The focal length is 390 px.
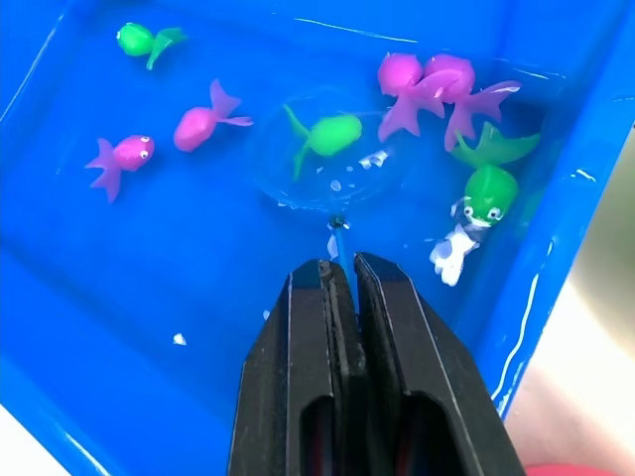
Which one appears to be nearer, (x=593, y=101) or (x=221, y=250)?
(x=593, y=101)

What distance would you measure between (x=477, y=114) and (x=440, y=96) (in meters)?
0.017

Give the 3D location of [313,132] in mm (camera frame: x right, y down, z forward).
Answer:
(-2, -44, 168)

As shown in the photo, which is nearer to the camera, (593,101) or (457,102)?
(593,101)

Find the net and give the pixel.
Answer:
[327, 165]

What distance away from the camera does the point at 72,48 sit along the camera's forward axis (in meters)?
0.240

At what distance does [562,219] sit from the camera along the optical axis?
90 mm

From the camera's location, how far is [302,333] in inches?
2.52

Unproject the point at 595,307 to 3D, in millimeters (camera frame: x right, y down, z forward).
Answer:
(102, 27, 140)

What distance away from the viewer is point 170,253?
0.186m

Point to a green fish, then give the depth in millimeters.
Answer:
[325, 134], 163 millimeters

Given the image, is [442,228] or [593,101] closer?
[593,101]

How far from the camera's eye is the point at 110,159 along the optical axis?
0.207 meters

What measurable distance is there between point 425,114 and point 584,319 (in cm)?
10.0

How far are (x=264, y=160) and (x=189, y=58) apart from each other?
0.085 metres

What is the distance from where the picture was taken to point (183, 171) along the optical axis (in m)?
0.195

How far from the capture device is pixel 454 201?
5.98 inches

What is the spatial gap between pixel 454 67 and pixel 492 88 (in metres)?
0.017

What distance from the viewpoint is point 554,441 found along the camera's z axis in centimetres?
13.6
